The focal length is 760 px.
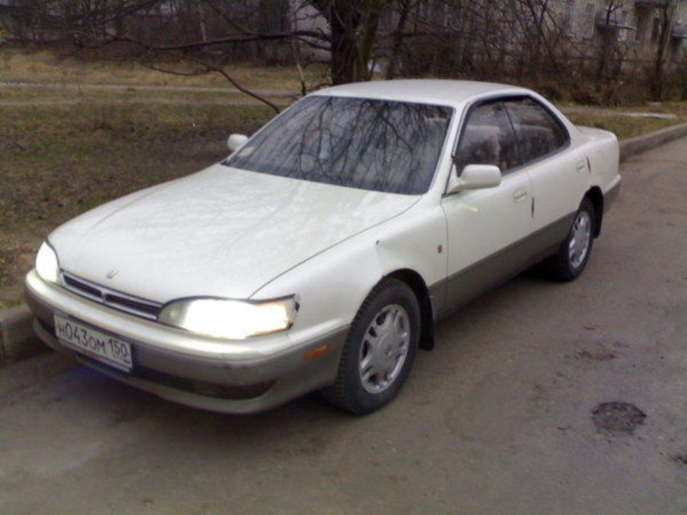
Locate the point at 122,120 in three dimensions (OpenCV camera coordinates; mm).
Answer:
(-3361, -2086, 11602)

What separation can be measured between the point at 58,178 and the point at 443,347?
469 centimetres

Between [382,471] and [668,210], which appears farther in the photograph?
[668,210]

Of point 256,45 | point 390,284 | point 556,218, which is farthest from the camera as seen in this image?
point 256,45

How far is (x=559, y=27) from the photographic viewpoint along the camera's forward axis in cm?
884

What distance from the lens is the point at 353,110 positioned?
4.68m

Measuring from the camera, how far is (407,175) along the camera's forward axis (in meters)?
4.14

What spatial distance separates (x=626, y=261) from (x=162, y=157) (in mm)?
5259

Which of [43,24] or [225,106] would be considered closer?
[43,24]

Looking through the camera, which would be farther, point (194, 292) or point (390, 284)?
point (390, 284)

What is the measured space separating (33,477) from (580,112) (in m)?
15.3

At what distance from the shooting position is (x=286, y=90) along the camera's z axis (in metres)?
18.4

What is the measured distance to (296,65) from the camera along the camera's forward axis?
9898mm

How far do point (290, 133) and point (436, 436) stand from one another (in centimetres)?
216

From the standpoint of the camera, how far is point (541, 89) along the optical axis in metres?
17.0

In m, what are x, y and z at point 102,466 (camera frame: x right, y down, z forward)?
(-1.02, 0.89, 3.24)

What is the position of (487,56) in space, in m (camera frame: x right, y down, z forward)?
(1.70, -2.37, 9.02)

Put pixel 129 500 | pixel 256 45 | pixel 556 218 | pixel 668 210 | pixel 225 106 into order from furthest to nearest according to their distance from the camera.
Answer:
1. pixel 225 106
2. pixel 256 45
3. pixel 668 210
4. pixel 556 218
5. pixel 129 500

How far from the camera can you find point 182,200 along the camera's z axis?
407 cm

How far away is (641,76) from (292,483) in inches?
761

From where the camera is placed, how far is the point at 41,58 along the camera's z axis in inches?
519

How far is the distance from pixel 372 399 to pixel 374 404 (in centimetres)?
3

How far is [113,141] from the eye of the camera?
9836 millimetres
